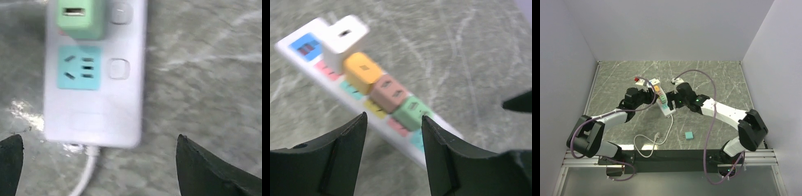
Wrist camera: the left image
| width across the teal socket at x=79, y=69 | 0.03 m |
